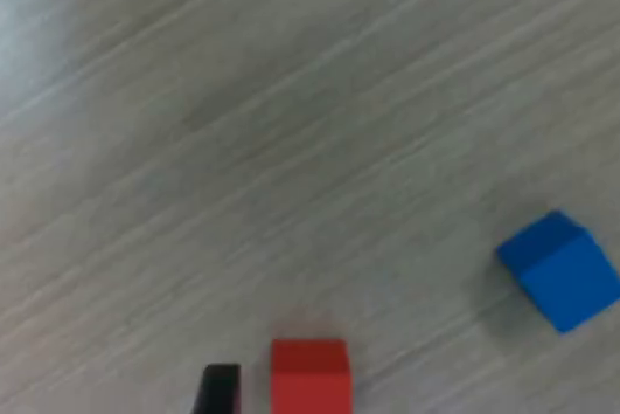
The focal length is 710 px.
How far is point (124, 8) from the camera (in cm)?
23.1
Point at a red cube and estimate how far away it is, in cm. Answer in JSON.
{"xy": [311, 372], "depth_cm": 22.6}
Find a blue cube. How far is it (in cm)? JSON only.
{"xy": [555, 259], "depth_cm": 22.1}
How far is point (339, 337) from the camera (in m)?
0.249
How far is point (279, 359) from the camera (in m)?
0.235
